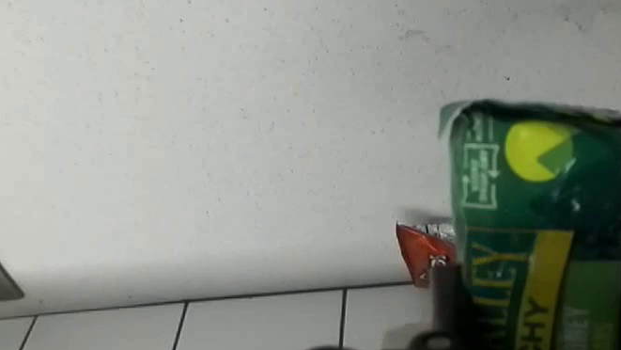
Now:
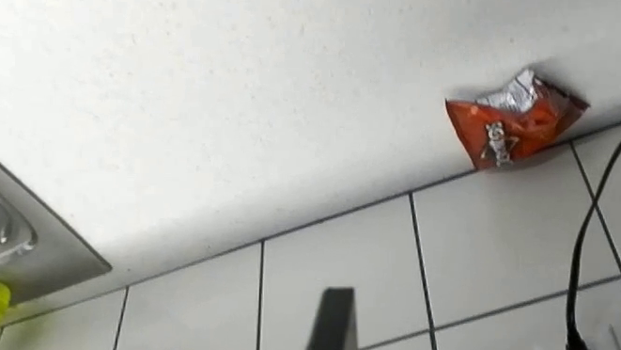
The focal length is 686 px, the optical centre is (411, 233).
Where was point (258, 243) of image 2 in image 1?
[182, 303]
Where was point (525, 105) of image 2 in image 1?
hidden
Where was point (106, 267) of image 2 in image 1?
[18, 294]
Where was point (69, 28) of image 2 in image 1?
[36, 73]
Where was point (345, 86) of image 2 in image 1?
[303, 183]
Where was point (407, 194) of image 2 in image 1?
[341, 289]
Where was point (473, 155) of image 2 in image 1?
[413, 274]
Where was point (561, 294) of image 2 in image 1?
out of view
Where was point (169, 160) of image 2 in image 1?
[109, 211]
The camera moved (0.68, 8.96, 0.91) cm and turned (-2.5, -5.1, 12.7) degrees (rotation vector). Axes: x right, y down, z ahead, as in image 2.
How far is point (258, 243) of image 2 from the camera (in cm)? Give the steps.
In image 1: (182, 303)
Lens distortion: small
Corrected for the turn = (182, 303) rotated by (2.5, 5.1, -12.7) degrees = (265, 312)
Shift in y = 312 - 243 = 69 px
Pixels from centre = 312 - 233 = 79 px
Depth = (focal length * move down - pixels from centre * move ahead) / shift = (686 * 8.96 - 79 * 0.91) / 69 = (6146.56 - 71.89) / 69 = 6074.67 / 69 = 88.0 cm
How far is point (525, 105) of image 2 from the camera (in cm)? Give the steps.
In image 1: hidden, so can't triangulate
Estimated depth ≈ 71.5 cm
